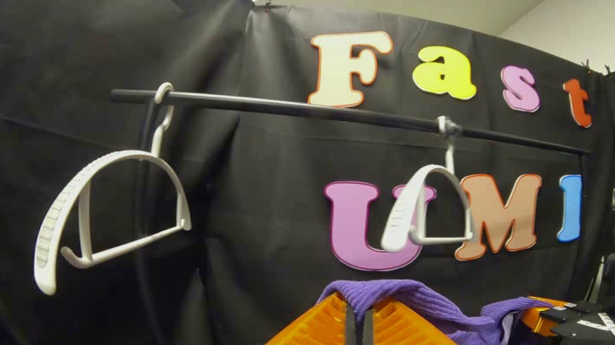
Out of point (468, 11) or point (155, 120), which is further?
point (468, 11)

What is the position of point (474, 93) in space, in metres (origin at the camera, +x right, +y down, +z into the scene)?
(0.528, -0.289, 0.741)

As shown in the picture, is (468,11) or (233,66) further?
(468,11)

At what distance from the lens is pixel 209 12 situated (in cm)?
59.7

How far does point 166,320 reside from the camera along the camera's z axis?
1.703 feet

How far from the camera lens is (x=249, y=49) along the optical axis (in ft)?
2.662

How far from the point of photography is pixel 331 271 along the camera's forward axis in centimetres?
67.9

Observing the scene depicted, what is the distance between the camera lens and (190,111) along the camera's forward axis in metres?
0.597

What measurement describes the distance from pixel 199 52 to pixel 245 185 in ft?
1.308

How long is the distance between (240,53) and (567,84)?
1.278m

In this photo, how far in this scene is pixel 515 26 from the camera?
1545 millimetres

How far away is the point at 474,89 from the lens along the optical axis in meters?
0.743

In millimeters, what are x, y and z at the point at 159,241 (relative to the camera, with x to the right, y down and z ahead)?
(-321, 166, 518)

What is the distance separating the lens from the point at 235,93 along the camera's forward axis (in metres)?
0.748

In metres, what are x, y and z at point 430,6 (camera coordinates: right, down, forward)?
(0.889, -1.474, 1.645)

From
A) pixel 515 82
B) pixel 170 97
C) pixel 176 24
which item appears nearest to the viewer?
pixel 170 97

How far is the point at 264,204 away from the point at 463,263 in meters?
0.577

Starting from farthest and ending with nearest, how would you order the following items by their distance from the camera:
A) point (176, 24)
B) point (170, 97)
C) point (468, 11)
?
1. point (468, 11)
2. point (176, 24)
3. point (170, 97)

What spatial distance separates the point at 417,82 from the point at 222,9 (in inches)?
25.31

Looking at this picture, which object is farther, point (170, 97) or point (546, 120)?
point (546, 120)

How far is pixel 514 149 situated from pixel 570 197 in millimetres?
306

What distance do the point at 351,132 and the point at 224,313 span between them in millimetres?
670

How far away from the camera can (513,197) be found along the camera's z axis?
0.654m
